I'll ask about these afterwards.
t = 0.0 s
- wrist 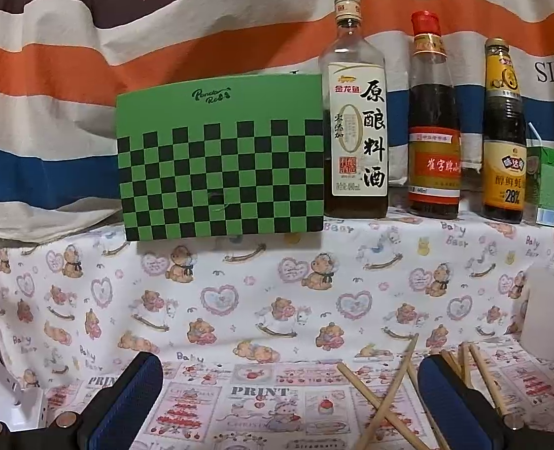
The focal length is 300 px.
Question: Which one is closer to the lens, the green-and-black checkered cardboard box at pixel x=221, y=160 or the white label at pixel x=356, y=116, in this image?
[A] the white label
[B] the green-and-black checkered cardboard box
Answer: [B] the green-and-black checkered cardboard box

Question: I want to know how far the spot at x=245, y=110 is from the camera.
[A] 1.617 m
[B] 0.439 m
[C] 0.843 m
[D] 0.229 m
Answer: [D] 0.229 m

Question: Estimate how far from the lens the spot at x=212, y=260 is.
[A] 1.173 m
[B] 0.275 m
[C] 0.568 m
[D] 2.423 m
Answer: [B] 0.275 m

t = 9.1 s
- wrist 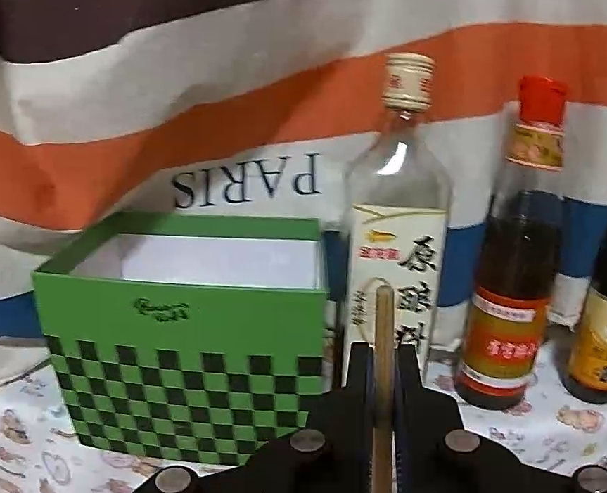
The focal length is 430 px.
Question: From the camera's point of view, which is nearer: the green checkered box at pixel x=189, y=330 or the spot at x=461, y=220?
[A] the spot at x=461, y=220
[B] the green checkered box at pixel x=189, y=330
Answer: [B] the green checkered box at pixel x=189, y=330

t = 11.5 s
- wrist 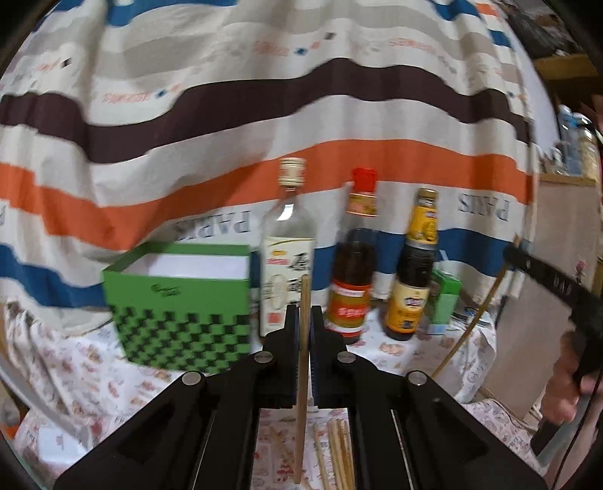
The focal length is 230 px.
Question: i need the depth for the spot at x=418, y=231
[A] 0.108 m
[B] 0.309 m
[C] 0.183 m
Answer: [B] 0.309 m

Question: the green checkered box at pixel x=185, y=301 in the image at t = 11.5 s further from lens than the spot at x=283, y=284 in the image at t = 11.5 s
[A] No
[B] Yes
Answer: [A] No

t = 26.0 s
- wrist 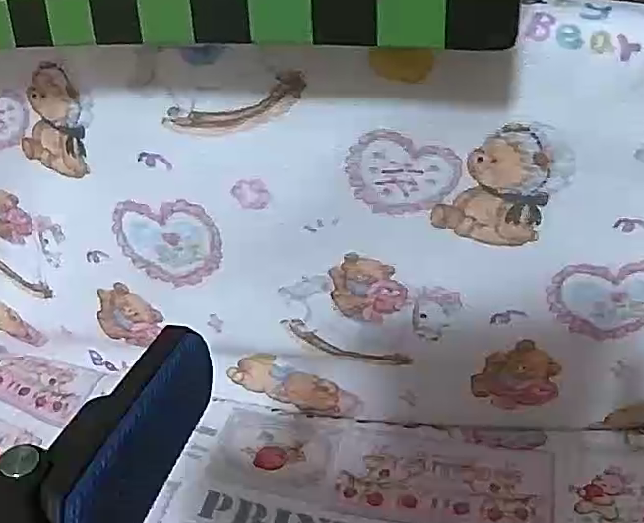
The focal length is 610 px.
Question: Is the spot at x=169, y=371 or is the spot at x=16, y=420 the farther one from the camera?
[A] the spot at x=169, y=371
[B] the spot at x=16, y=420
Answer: [B] the spot at x=16, y=420

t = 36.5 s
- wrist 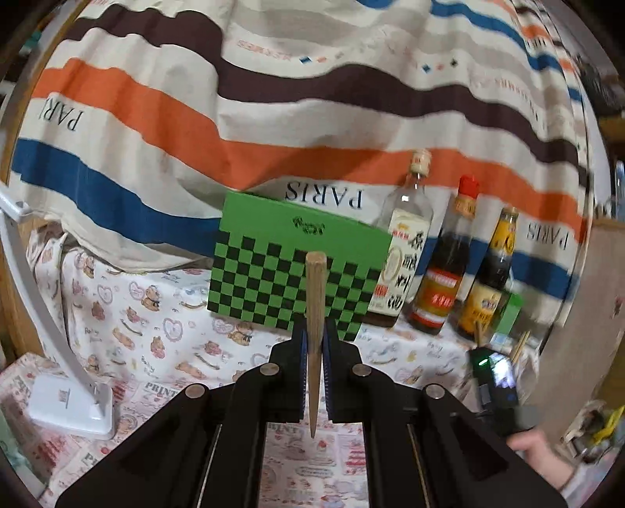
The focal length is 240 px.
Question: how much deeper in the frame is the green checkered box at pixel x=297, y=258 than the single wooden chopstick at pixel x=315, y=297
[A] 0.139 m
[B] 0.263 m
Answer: [A] 0.139 m

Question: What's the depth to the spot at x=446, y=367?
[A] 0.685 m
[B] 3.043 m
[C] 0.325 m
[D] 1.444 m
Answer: [C] 0.325 m

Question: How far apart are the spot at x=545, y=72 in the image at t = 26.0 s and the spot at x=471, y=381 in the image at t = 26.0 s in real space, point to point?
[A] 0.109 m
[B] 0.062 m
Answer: [A] 0.109 m

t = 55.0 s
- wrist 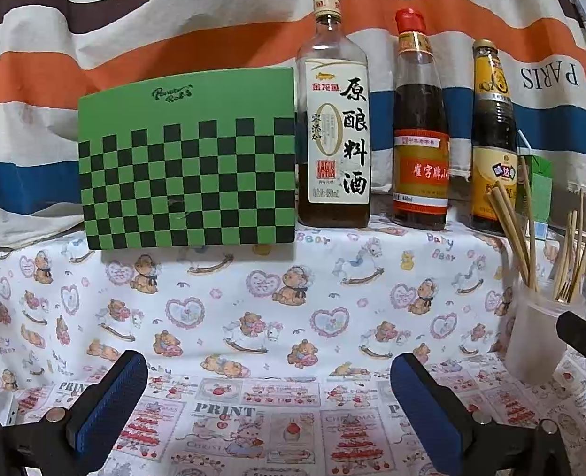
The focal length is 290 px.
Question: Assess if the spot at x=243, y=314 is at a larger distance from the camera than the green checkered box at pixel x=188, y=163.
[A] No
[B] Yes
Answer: [B] Yes

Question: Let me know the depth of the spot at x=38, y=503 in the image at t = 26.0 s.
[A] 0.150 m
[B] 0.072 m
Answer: [B] 0.072 m

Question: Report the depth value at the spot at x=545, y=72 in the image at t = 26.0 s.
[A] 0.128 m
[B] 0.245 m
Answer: [A] 0.128 m

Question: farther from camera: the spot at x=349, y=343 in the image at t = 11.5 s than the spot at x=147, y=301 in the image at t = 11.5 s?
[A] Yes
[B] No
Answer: [A] Yes

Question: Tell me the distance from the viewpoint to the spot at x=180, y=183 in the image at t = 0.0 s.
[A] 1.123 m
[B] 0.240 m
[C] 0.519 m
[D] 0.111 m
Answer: [B] 0.240 m

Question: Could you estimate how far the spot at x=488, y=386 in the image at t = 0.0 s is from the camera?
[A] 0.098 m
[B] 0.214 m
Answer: [B] 0.214 m

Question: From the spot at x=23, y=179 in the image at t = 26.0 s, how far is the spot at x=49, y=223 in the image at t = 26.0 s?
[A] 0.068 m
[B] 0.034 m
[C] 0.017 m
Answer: [C] 0.017 m

